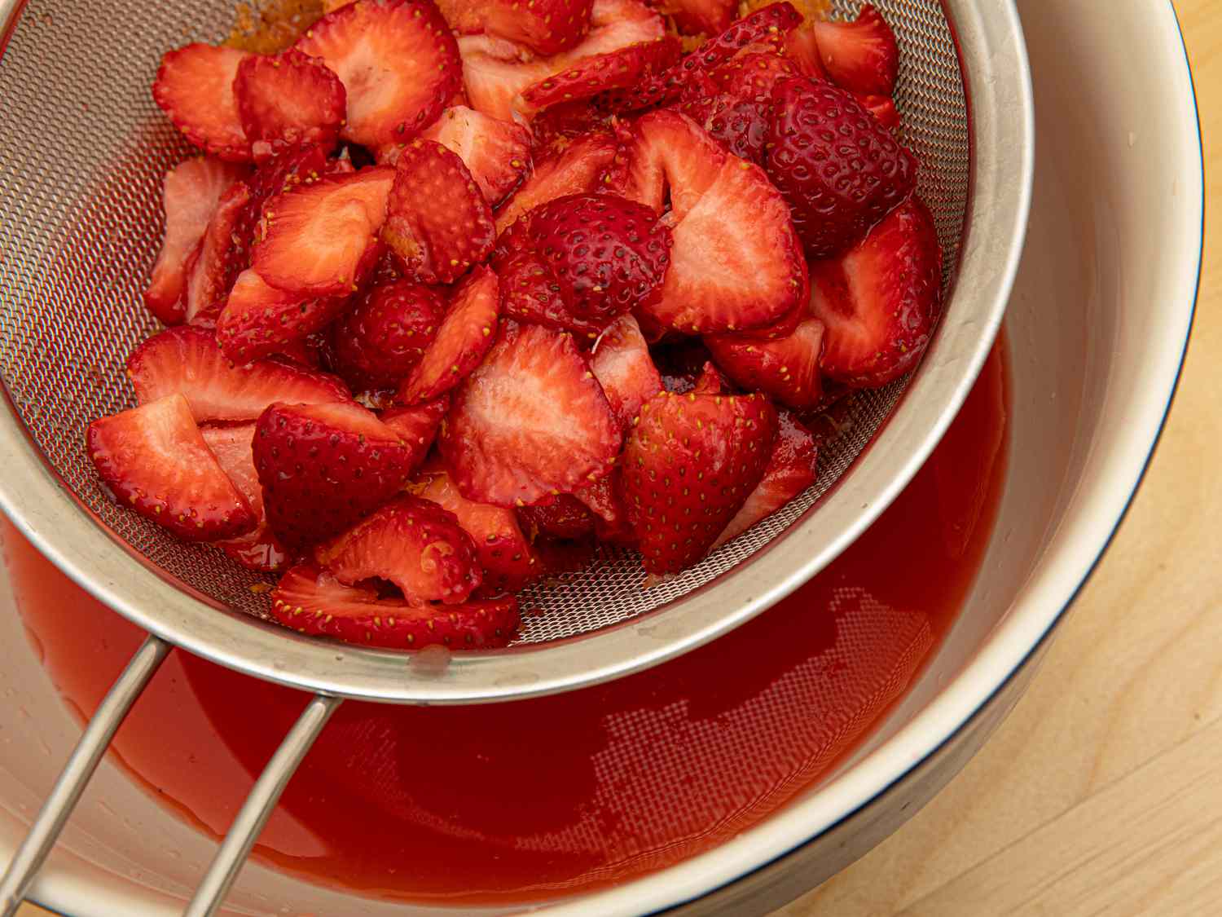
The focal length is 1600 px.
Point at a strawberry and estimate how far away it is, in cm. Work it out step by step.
Pixel: (386, 615)
Opposite edges: (271, 598), (516, 630)
Size in pixels = sqrt((516 - 271)**2 + (630 - 598)**2) = 247 px
Real size ~ 4.0 cm
Depth = focal length * real size / size in pixels = 1600 * 4.0 / 247 = 25.9 cm
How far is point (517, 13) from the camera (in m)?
0.28
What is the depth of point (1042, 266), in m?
0.31
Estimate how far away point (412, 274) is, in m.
0.28
